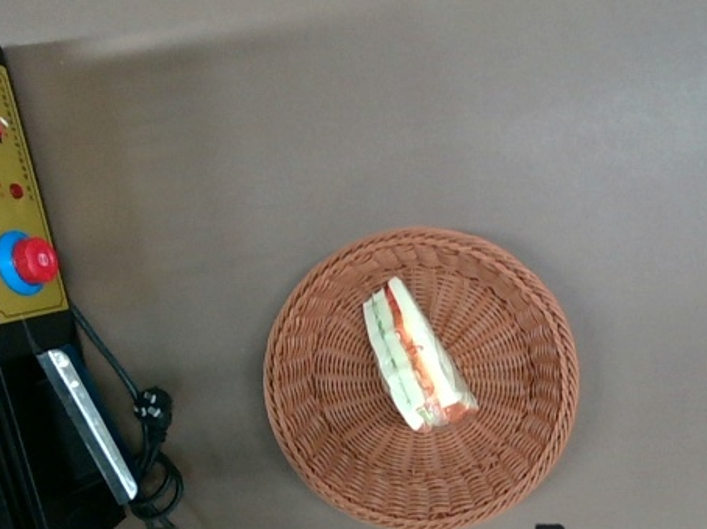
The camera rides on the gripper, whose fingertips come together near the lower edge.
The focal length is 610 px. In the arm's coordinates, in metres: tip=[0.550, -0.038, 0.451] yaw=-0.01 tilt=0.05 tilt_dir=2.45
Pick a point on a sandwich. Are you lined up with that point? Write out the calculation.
Sandwich: at (416, 360)
Where the gripper would land: (438, 326)
Error right in the picture: about -0.017 m
Error up in the picture: about -0.018 m
Picture right, in the arm's axes = (cos(yaw), sin(yaw)) = (cos(-0.01), sin(-0.01)) = (1.000, -0.010)
Picture up, in the arm's axes = (-sin(yaw), cos(yaw)) = (0.010, 1.000)
Move = error right * picture right + error up * picture up = -0.017 * (1.000, -0.010) + (-0.018) * (0.010, 1.000) = (-0.017, -0.018) m
Goal = tip + move = (0.550, -0.038) + (-0.017, -0.018) = (0.533, -0.056) m
Distance to move = sqrt((-0.017)^2 + (-0.018)^2) = 0.025 m
Lined up (within 0.02 m)? 0.025 >= 0.02, so no
